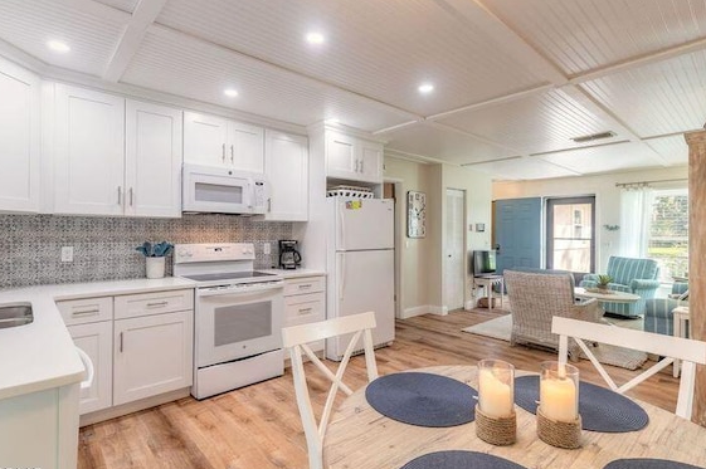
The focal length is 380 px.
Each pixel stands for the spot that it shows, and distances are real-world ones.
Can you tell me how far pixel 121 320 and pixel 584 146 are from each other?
513 cm

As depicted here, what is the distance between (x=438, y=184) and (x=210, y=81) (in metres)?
3.91

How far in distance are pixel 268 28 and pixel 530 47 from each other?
1.50 metres

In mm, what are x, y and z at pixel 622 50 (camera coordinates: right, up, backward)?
(1621, 1109, -2285)

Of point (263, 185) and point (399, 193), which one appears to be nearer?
point (263, 185)

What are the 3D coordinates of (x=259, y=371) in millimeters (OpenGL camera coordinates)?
(-787, -1154, -3172)

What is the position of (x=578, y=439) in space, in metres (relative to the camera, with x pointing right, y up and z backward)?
(0.56, -0.51, -0.95)

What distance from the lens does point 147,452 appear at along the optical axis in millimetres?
2169

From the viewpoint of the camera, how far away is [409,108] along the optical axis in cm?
332

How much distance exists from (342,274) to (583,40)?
8.57ft

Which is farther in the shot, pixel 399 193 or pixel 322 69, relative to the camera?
pixel 399 193

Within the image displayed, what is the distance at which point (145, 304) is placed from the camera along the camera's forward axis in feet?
8.54

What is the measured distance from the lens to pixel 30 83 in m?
2.36

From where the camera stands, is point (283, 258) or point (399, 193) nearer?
point (283, 258)

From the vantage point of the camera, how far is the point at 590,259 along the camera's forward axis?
6954 mm

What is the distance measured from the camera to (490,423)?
0.98m

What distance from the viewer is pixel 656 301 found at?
394 cm

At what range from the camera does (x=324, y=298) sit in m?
3.82

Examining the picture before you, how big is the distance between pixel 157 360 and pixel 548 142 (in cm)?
458

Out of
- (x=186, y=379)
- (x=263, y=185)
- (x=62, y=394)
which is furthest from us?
(x=263, y=185)

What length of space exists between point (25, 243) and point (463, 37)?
3202mm

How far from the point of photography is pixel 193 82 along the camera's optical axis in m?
2.72

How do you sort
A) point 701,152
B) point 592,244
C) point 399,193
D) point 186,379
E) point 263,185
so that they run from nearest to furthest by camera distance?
point 701,152
point 186,379
point 263,185
point 399,193
point 592,244
